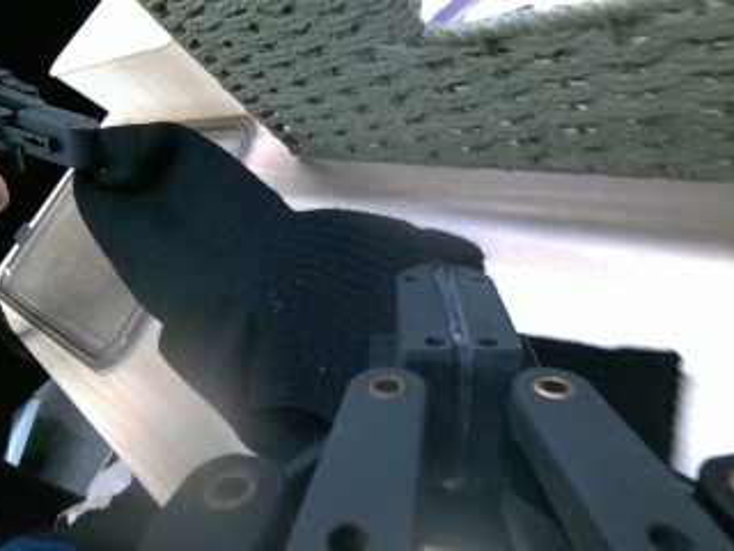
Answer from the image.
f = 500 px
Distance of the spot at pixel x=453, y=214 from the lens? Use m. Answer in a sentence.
Relative to the camera, the spot at pixel x=453, y=214 sits at a depth of 0.220 m.
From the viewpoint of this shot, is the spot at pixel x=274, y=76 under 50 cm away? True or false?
True.
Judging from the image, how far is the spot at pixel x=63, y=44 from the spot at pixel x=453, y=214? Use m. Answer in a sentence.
The distance separating the spot at pixel x=63, y=44 and the spot at pixel x=453, y=214 is roughly 1.358 m.
